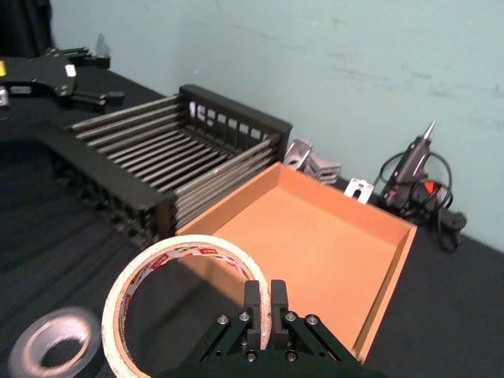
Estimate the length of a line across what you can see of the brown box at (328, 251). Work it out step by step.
Actual size ~ 20.4 cm
Edges: (238, 189), (391, 295)
Size in the image = sqrt((391 - 238)**2 + (295 - 189)**2) = 186 px
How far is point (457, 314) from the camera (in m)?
0.324
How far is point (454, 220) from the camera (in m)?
0.406
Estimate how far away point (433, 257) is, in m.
0.392
